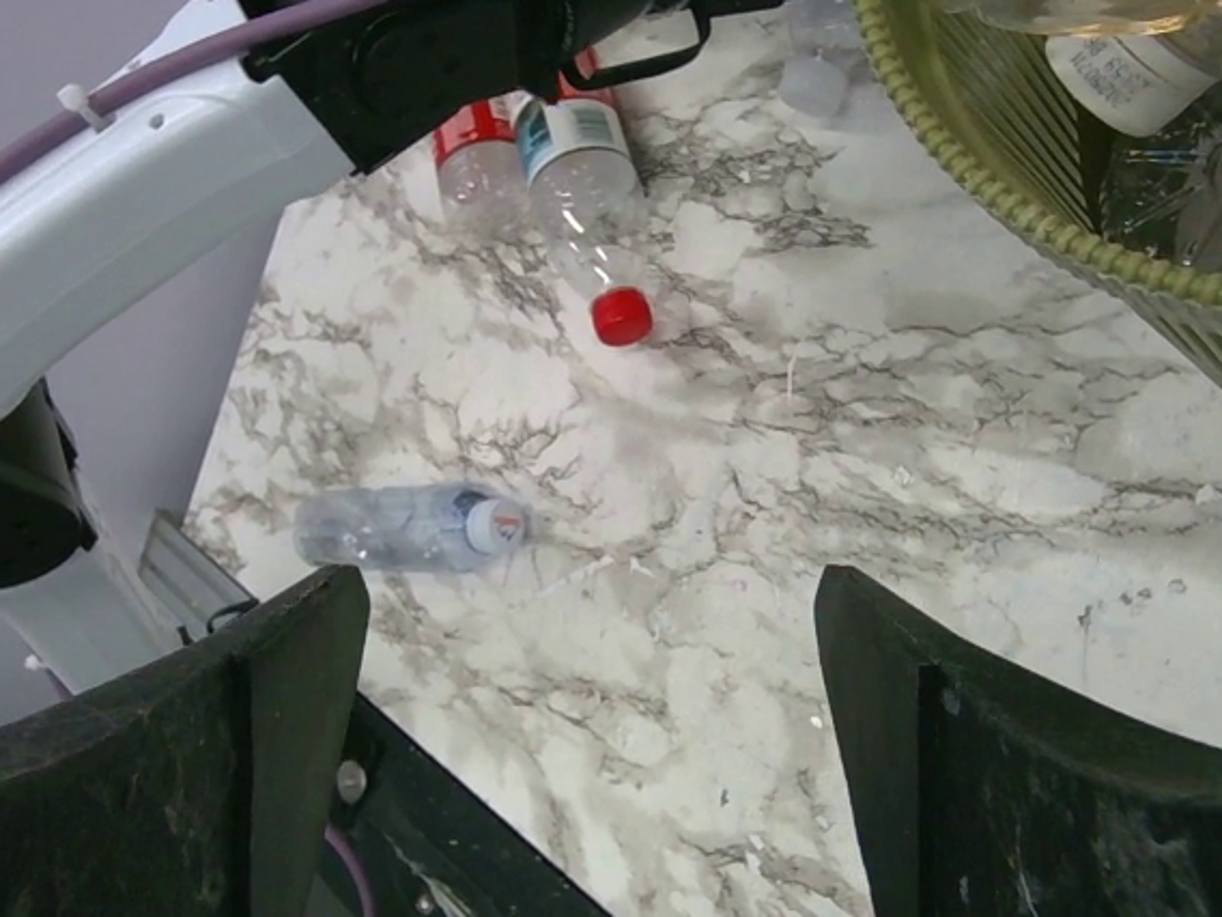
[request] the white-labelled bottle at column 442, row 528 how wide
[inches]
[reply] 2.2 in
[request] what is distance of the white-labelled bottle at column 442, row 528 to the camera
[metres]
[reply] 0.565 m
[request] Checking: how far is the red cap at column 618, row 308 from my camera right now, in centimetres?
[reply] 50.0 cm
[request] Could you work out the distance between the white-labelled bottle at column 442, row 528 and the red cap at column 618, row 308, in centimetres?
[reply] 17.5 cm
